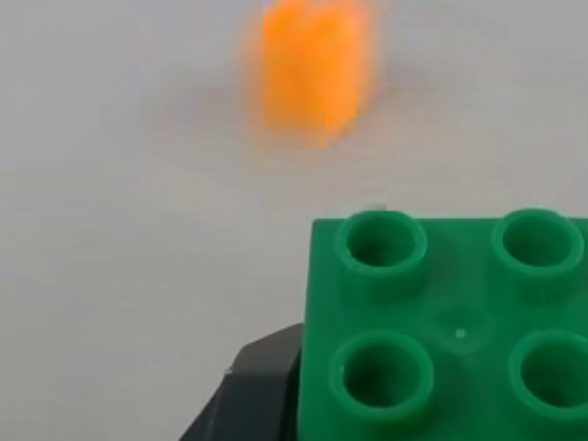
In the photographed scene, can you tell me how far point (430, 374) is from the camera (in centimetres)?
6.7

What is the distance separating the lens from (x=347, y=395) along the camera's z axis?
0.068m

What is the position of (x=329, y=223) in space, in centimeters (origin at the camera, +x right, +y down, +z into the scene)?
(0.4, 0.0, 8.5)

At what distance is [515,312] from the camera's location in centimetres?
7.5

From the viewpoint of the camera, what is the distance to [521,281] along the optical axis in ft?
0.243

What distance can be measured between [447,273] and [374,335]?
0.013 m

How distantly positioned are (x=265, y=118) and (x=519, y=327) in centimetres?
19.9

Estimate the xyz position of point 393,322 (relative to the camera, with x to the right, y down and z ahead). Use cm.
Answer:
(1.0, 1.0, 7.5)

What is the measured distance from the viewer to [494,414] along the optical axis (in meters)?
0.068

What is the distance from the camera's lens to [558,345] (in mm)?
69

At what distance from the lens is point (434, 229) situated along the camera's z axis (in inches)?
3.26

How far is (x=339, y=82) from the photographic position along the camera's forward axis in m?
0.270

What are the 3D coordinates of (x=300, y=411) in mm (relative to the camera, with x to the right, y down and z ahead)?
(1, 18, 71)

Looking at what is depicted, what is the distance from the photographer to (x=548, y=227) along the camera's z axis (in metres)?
0.079
